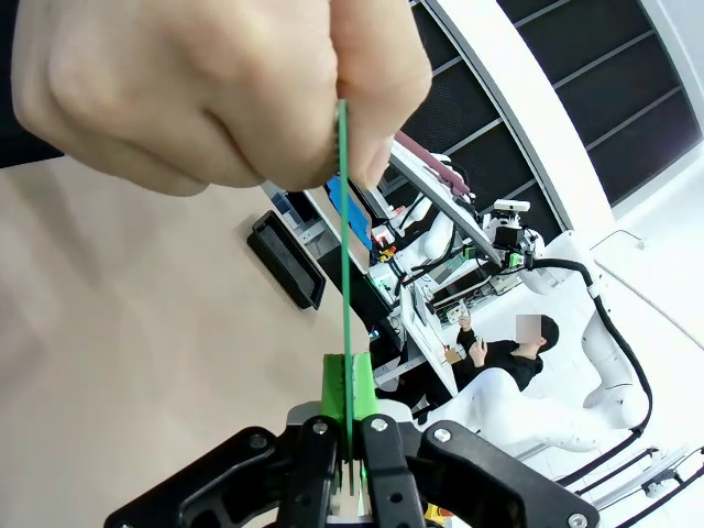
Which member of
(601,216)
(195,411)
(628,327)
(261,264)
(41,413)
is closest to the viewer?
(41,413)

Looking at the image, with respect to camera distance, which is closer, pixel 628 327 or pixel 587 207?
pixel 628 327

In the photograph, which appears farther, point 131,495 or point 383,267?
point 383,267

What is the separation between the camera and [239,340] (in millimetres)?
500

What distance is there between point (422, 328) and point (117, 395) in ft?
6.668

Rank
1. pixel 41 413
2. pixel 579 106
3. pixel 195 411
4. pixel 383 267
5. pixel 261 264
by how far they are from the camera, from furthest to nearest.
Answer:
pixel 579 106
pixel 383 267
pixel 261 264
pixel 195 411
pixel 41 413

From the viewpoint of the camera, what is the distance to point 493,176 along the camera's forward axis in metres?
4.468

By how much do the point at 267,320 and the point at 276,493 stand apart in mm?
501

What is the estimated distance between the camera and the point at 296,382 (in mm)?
563

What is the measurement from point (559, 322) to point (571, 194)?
1.636 metres

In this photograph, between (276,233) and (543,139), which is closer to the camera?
(276,233)

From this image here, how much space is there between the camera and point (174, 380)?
0.362m

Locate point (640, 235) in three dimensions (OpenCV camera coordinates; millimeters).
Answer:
(3289, -387, 3692)

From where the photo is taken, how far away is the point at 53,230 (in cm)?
30.9

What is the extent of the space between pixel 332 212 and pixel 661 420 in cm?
253.1

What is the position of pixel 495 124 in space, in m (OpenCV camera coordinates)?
(1.680, -1.693, 4.243)

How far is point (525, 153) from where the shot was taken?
169.66 inches

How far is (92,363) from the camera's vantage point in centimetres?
28.4

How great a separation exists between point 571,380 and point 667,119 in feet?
12.623

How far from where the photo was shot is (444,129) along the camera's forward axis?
169.81 inches

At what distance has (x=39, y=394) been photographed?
220 mm

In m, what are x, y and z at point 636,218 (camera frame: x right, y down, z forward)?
(3.511, -0.637, 4.015)

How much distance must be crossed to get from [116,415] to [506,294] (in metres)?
4.908
